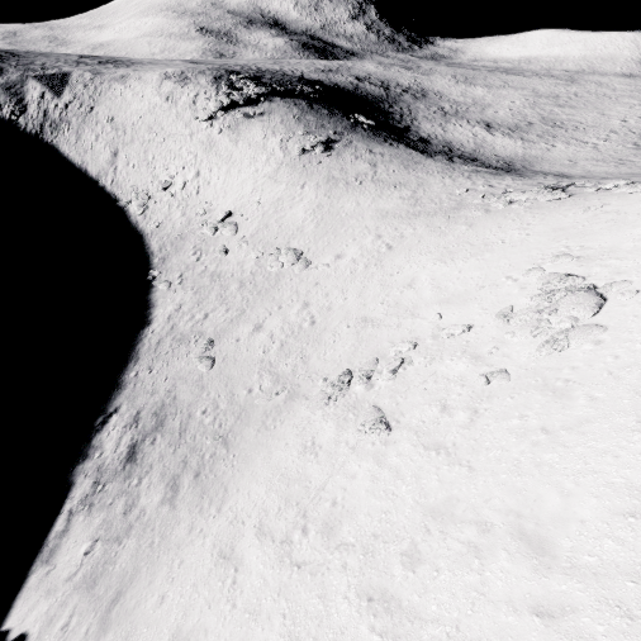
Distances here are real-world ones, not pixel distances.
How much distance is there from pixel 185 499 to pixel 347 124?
45.5 meters

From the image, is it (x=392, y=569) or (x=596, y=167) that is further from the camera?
(x=596, y=167)

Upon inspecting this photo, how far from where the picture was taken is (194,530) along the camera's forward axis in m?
13.3

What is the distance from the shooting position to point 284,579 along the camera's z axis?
10.3 meters

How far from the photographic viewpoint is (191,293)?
3146 cm

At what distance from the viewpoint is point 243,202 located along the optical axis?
3930 centimetres

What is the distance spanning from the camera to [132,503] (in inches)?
619

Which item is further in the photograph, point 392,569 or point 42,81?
point 42,81

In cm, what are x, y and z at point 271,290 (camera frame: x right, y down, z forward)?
(-342, -223, 2865)

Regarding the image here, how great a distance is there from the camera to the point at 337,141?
44396 mm

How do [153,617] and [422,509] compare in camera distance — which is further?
[153,617]

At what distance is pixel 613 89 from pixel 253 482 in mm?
93688

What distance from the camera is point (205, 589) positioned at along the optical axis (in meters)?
11.1

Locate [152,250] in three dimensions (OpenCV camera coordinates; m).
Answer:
(-15.33, -6.60, 37.18)

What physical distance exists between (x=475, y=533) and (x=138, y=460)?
14.3 meters

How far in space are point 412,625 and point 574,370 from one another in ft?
23.8

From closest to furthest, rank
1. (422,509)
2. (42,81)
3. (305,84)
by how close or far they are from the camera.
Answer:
(422,509) → (42,81) → (305,84)

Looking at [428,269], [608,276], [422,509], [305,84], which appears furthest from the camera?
[305,84]

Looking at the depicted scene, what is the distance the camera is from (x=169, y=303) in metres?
30.9

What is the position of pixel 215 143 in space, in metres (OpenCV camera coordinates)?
(-11.70, -19.96, 44.34)

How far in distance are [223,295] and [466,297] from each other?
59.8 feet

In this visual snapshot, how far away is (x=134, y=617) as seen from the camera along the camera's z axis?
11054 mm

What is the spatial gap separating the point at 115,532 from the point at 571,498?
46.0 ft
